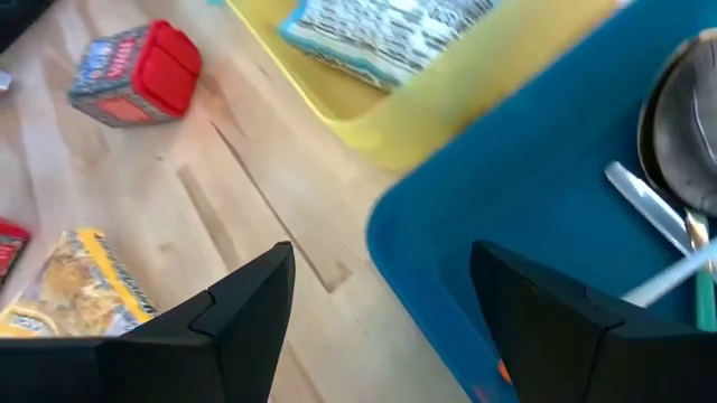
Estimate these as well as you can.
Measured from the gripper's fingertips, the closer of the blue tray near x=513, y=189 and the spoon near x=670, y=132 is the blue tray.
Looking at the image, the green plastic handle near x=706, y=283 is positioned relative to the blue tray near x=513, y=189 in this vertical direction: down.
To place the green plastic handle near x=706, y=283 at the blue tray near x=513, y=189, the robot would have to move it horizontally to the left in the image.
